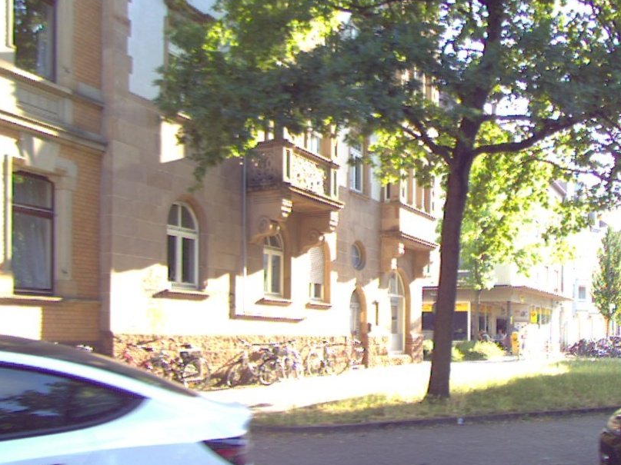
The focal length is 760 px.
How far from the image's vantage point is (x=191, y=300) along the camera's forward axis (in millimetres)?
16751

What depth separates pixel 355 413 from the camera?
1079 cm

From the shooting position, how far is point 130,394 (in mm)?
3828

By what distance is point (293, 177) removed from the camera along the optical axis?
63.4 ft

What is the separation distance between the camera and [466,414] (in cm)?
1137

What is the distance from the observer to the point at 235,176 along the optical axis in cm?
1868

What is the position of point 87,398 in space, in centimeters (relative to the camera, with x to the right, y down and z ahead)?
(-112, 80, 376)

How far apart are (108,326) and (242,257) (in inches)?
197

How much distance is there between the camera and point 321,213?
68.2 feet

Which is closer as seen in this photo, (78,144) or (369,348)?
(78,144)

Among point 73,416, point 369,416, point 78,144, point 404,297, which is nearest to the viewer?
point 73,416

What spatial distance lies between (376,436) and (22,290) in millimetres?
6914

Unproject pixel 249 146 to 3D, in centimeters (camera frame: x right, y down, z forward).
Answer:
(-71, -96, 916)

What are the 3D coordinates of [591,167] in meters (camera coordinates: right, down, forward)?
(8.38, -1.84, 22.71)

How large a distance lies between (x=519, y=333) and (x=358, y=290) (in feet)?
80.0

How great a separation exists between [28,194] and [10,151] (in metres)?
1.17

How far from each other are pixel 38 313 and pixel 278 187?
696 cm

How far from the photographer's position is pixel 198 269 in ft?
56.4

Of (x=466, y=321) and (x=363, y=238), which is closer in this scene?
(x=363, y=238)

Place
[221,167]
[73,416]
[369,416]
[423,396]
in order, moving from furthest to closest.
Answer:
[221,167], [423,396], [369,416], [73,416]

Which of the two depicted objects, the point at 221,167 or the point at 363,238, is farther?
the point at 363,238

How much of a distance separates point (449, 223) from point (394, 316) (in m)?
16.7

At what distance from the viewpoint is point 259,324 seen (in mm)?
19217
